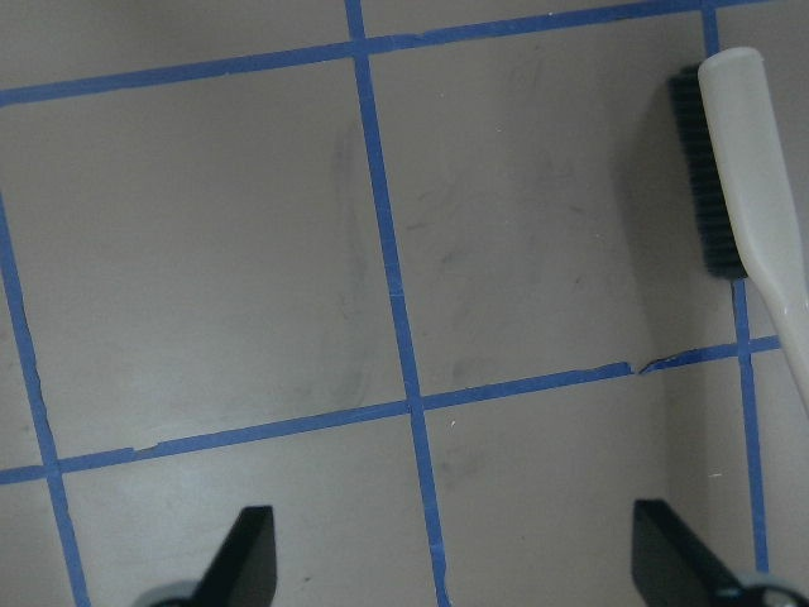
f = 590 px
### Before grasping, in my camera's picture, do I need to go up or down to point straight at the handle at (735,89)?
Up.

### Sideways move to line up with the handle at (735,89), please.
180 millimeters to the right.

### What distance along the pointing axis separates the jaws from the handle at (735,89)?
204 millimeters.

